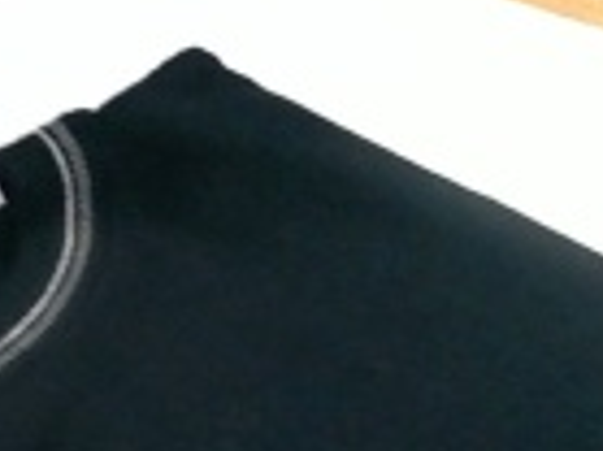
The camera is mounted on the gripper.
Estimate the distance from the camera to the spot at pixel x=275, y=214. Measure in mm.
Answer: 290mm
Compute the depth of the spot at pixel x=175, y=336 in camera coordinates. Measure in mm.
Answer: 250mm
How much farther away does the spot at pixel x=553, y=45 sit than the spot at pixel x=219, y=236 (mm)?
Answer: 174mm
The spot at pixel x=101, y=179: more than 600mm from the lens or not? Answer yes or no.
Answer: No
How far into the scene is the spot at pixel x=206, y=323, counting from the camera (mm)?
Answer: 256mm
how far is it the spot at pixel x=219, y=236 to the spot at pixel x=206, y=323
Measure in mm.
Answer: 36mm
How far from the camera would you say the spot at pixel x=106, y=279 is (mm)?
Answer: 262mm
